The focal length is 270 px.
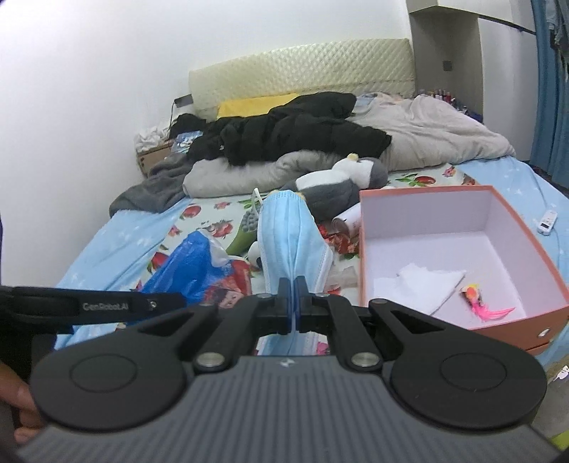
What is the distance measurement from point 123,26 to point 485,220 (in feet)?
8.282

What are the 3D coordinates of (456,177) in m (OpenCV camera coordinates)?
(0.526, -0.139, 0.699)

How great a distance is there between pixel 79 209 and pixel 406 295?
5.683 feet

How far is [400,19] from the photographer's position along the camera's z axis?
5.115 feet

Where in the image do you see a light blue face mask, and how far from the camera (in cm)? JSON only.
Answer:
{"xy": [290, 239], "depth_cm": 17.9}

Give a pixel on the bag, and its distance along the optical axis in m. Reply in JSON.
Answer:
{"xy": [199, 271], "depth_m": 0.229}

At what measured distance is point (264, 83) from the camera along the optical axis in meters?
1.878

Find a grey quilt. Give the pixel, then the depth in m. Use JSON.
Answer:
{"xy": [427, 135], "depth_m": 0.872}

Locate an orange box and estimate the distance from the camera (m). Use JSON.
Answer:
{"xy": [512, 228], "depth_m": 0.360}

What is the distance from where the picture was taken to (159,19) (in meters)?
1.594

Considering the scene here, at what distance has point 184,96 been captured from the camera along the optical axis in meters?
1.996

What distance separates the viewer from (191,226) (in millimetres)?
748

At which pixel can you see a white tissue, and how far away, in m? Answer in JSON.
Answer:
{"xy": [416, 285], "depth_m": 0.424}

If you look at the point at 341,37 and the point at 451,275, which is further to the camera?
the point at 341,37

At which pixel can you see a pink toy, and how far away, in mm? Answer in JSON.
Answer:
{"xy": [480, 306], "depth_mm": 341}

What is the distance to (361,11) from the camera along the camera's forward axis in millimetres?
1566

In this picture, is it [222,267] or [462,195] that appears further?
[462,195]

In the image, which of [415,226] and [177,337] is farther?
[415,226]

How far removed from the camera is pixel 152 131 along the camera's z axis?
1.789m

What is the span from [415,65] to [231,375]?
2369mm

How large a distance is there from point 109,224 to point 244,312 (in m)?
1.077

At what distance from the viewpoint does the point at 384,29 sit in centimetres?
163.1

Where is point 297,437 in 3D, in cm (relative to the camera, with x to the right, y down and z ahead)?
(0.2, 4.0, 3.7)
